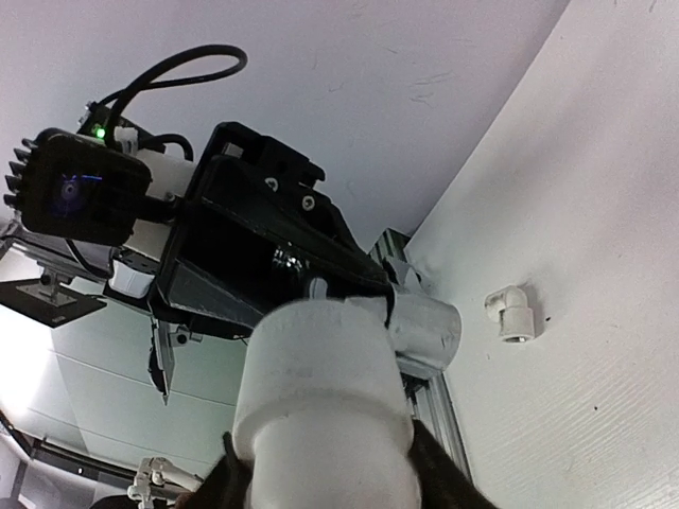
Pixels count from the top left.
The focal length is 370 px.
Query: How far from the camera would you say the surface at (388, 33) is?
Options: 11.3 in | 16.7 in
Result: 16.7 in
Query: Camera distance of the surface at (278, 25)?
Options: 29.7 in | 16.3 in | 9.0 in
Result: 16.3 in
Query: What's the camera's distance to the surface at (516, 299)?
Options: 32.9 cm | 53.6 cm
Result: 32.9 cm
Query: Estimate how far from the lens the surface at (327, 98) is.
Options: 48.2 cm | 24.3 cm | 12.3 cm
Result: 48.2 cm
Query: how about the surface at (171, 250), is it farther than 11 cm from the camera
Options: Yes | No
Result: Yes
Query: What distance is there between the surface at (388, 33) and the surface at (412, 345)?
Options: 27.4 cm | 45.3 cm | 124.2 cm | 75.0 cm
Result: 45.3 cm
